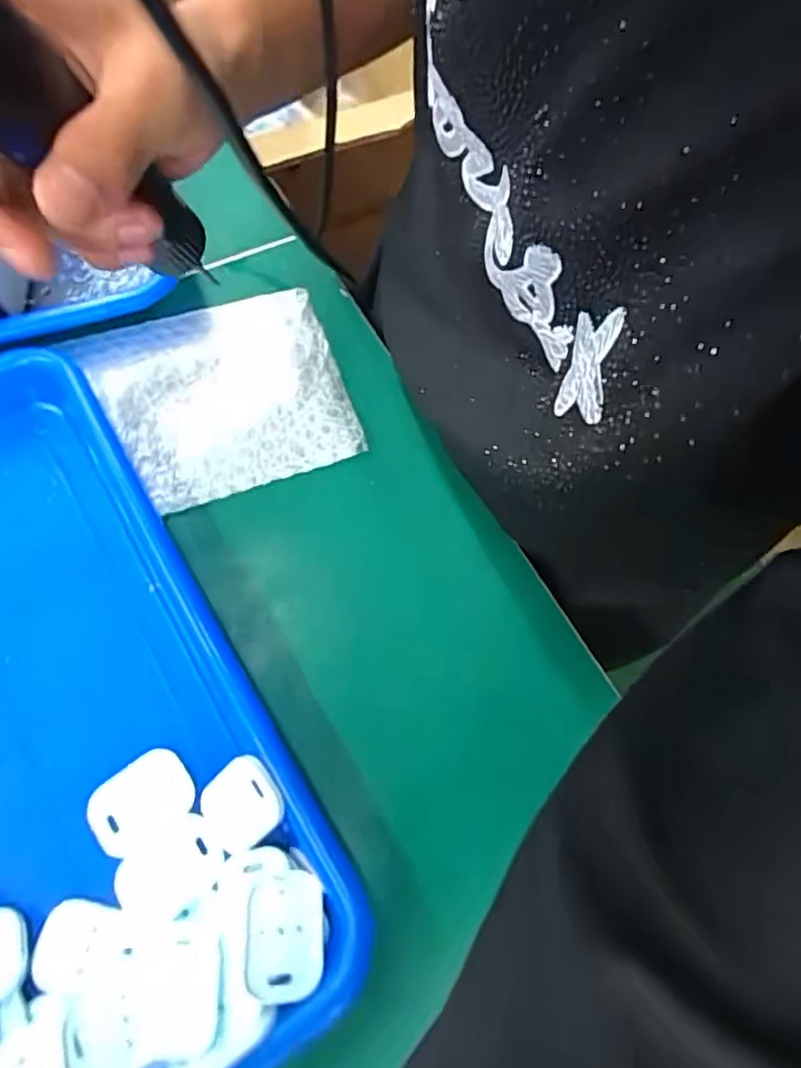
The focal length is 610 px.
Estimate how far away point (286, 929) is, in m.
0.21
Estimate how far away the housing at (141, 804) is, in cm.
24.9
